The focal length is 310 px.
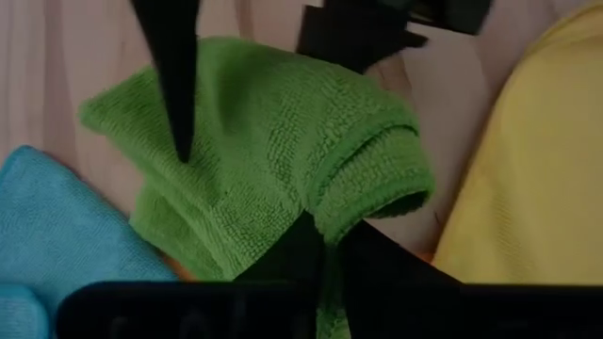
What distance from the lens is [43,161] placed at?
185 millimetres

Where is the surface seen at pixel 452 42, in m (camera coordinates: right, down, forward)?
(0.089, -0.077, 0.180)

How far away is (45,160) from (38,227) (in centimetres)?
4.1

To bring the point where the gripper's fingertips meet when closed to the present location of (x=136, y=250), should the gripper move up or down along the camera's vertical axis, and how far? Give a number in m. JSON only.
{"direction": "down", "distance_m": 0.023}

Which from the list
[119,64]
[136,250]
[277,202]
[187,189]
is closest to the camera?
[277,202]

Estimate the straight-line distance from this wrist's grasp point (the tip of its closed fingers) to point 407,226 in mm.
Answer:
68

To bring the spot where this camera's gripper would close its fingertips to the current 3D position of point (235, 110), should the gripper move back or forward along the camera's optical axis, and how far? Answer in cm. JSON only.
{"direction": "forward", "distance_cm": 2.1}

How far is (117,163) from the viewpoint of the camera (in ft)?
0.603

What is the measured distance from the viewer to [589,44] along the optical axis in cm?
16.1

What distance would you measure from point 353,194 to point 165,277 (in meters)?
0.123

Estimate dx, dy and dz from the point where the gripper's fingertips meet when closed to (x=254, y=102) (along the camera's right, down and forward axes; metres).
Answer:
(-0.030, -0.047, 0.014)

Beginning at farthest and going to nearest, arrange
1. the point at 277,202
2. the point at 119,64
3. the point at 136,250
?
the point at 119,64 > the point at 136,250 > the point at 277,202

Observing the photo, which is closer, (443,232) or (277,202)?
(277,202)

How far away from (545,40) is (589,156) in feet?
0.224

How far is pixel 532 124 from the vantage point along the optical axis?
0.516 feet

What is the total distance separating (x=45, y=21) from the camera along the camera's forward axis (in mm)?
213

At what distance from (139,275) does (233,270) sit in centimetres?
6.1

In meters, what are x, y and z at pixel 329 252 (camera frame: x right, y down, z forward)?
(0.007, 0.022, 0.083)

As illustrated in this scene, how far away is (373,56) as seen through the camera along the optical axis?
0.427 feet

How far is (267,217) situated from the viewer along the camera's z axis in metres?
0.119

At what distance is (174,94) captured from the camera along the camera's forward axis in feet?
0.351

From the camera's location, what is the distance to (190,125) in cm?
11.9

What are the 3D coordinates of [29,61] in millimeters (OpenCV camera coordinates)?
(-188, -76, 207)

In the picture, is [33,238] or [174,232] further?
[33,238]

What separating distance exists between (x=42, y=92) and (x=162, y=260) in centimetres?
14.5

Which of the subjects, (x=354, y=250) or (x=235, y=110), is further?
(x=235, y=110)

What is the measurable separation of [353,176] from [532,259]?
0.386 ft
